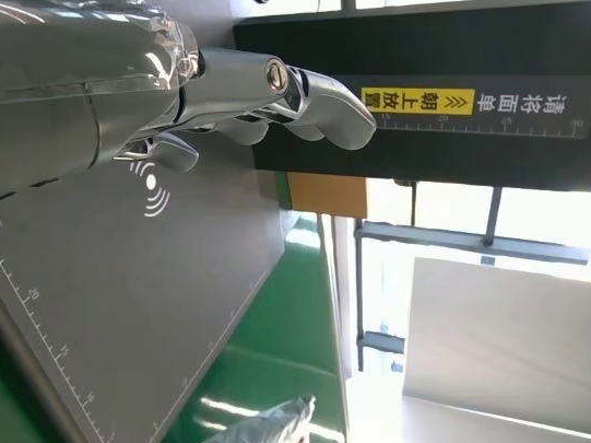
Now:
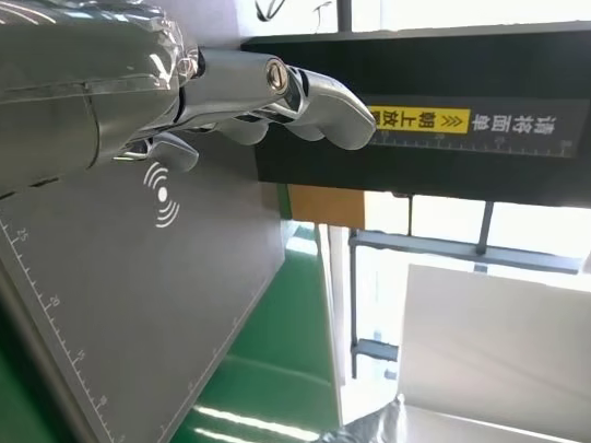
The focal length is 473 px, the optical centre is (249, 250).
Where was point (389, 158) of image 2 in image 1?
[390, 142]
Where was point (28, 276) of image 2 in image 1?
[4, 268]
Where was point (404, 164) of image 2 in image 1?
[406, 149]
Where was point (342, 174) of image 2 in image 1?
[342, 161]
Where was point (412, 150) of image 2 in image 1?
[414, 134]
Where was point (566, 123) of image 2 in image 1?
[577, 101]
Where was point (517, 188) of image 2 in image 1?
[525, 172]
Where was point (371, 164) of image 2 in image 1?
[372, 150]
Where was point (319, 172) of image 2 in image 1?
[317, 159]
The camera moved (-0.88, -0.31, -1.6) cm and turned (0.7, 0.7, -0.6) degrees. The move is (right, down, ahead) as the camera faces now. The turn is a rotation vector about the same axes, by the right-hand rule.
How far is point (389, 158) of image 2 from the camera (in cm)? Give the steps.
In image 1: (390, 142)
Lens distortion: small
With the camera's turn undone = (390, 142) rotated by (-0.7, -0.7, 0.6) degrees = (384, 150)
Shift in y = 150 - 158 = -8 px, too small to triangulate
Estimated depth ≈ 41.6 cm
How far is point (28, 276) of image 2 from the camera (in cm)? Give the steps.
In image 1: (4, 268)
Lens distortion: small
With the camera's turn undone = (4, 268) rotated by (-0.7, -0.7, 0.6) degrees = (-4, 271)
Shift in x = -4 - 28 = -32 px
Pixels from centre = -4 - 249 = -253 px
Depth = (focal length × move right - pixels from centre × move ahead) / shift = (473 × (-0.88) - (-253) × (-1.6)) / (-32) = (-416.24 - 404.8) / (-32) = -821.04 / (-32) = 25.7 cm
